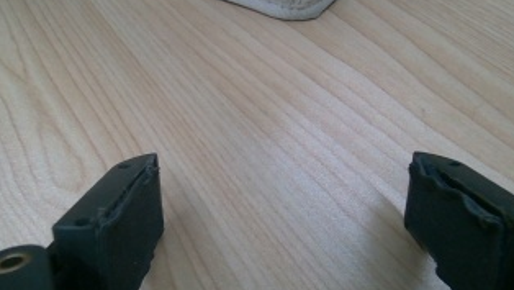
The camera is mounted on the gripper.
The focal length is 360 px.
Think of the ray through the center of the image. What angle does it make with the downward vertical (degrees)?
31°

